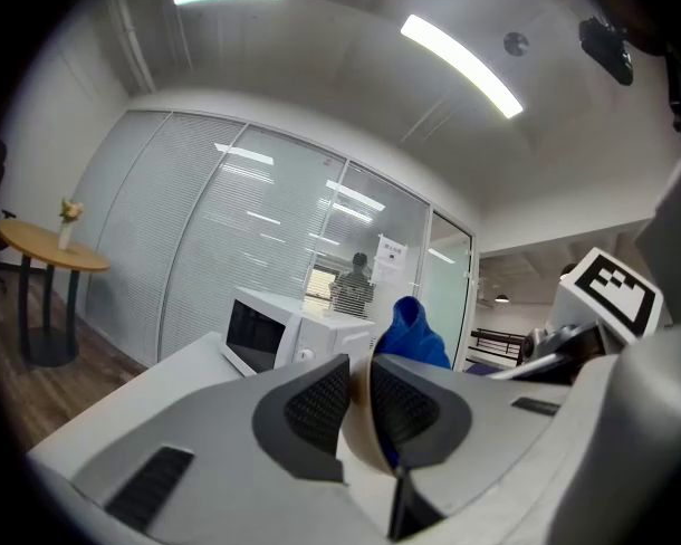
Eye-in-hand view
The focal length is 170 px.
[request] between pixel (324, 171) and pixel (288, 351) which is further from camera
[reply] Pixel (324, 171) lies farther out.
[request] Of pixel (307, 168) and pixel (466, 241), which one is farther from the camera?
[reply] Pixel (466, 241), it's more distant.
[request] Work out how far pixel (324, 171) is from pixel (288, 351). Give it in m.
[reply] The distance is about 1.52 metres.
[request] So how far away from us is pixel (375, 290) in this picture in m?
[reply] 1.46 metres.
